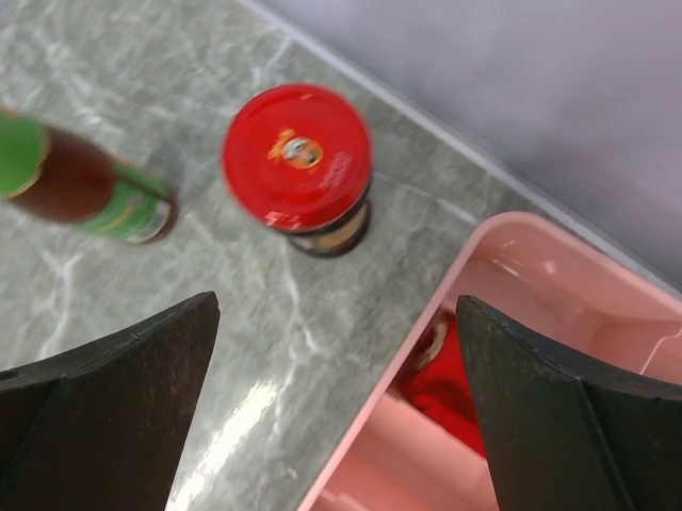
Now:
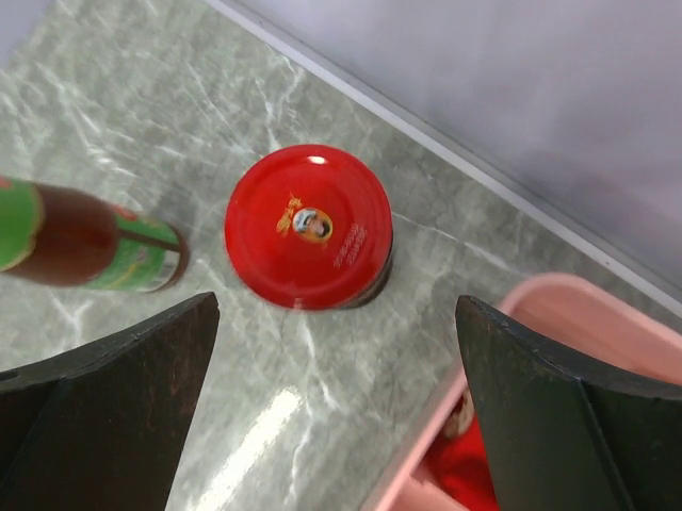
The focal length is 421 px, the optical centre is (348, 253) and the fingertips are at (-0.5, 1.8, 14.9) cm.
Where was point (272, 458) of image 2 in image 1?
[257, 399]
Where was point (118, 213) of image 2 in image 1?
[115, 159]
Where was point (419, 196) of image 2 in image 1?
[396, 157]
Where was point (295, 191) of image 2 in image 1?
[288, 122]
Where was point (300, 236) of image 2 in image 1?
[290, 162]
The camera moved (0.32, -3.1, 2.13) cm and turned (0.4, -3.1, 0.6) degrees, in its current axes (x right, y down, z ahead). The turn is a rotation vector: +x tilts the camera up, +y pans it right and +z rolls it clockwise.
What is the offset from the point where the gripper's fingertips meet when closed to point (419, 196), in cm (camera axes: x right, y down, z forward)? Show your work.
Same point in image 1: (396, 157)
Lens distortion: small
With the camera's turn undone = (396, 157) rotated by (-0.4, 3.1, -0.6) degrees = (418, 159)
Disparity in y = 159 - 196 = -37 px
Pixels from centre = 159 - 253 = -94 px
Depth = (focal length * move down - pixels from centre * move ahead) / disparity = (421 * (-3.1) - (-94) * 2.13) / (-37) = (-1305.1 - (-200.22)) / (-37) = -1104.88 / (-37) = 29.9 cm
Right of the camera = (x - centre x) * depth / focal length = (419 - 348) * 29.9 / 421 = 5.0 cm
Down from the camera = (y - centre y) * depth / focal length = (196 - 253) * 29.9 / 421 = -4.0 cm
From the fingertips = (right, down, depth) - fingertips = (5.0, -4.0, 29.9) - (-0.5, 1.8, 14.9) = (5.5, -5.8, 15.0) cm
Between the fingers? no
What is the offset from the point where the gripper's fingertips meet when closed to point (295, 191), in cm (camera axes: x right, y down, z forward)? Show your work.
Same point in image 1: (288, 122)
Lens distortion: small
With the camera's turn undone = (288, 122) rotated by (-0.4, 3.1, -0.6) degrees = (310, 127)
Disparity in y = 127 - 191 = -64 px
Pixels from centre = 127 - 253 = -126 px
Depth = (focal length * move down - pixels from centre * move ahead) / disparity = (421 * (-3.1) - (-126) * 2.13) / (-64) = (-1305.1 - (-268.38)) / (-64) = -1036.72 / (-64) = 16.2 cm
Right of the camera = (x - centre x) * depth / focal length = (295 - 348) * 16.2 / 421 = -2.0 cm
Down from the camera = (y - centre y) * depth / focal length = (191 - 253) * 16.2 / 421 = -2.4 cm
From the fingertips = (right, down, depth) - fingertips = (-2.0, -2.4, 16.2) - (-0.5, 1.8, 14.9) = (-1.5, -4.2, 1.3) cm
Between the fingers? no
